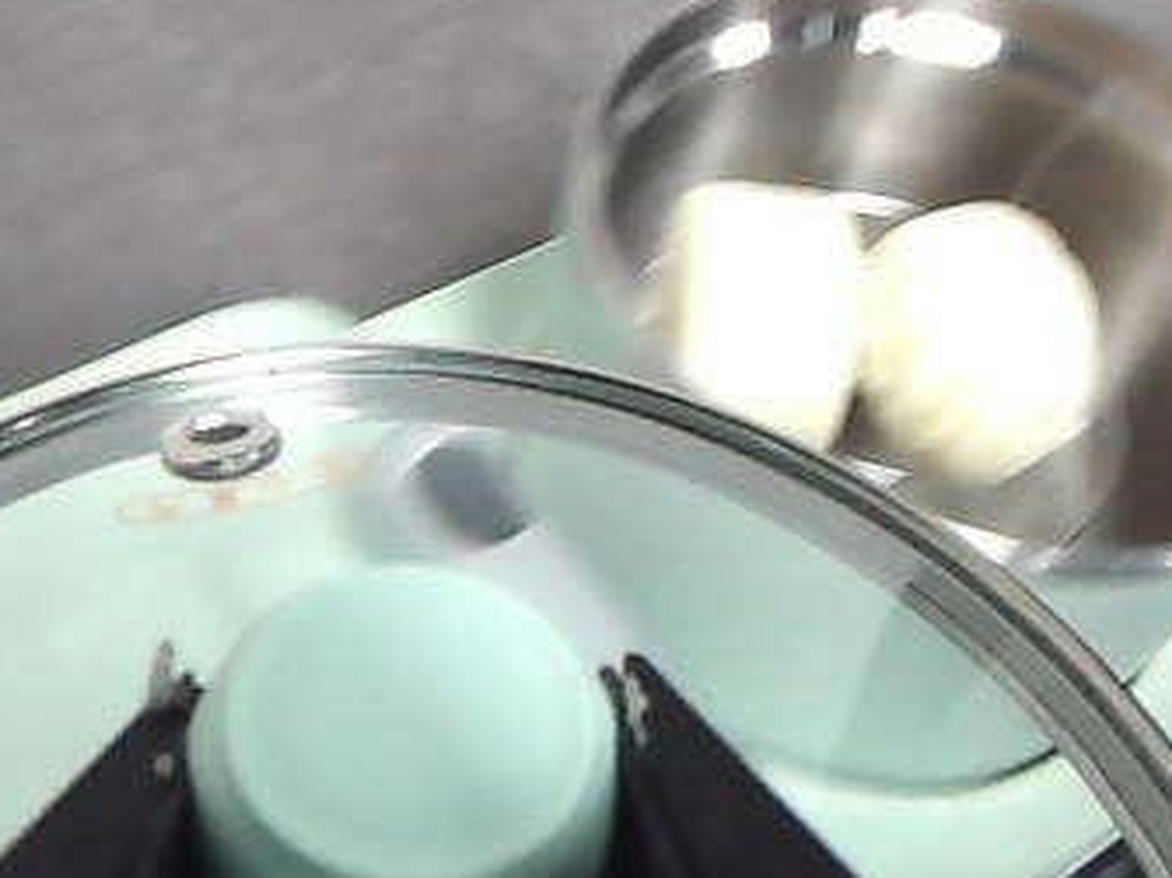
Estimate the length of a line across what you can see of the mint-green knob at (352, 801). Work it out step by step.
Physical size ≈ 2.7 cm
Edge pixels: (197, 801), (610, 801)
Apparent size = 610 - 197 = 413 px
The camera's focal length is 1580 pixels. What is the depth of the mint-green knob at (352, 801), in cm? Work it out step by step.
Distance from the camera = focal length · physical size / apparent size = 1580 · 2.7 / 413 = 10.3 cm
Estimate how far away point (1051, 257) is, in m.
0.34
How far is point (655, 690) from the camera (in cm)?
12.4
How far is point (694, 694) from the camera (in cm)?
30.1
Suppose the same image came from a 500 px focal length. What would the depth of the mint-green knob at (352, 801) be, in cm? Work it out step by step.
Distance from the camera = focal length · physical size / apparent size = 500 · 2.7 / 413 = 3.3 cm
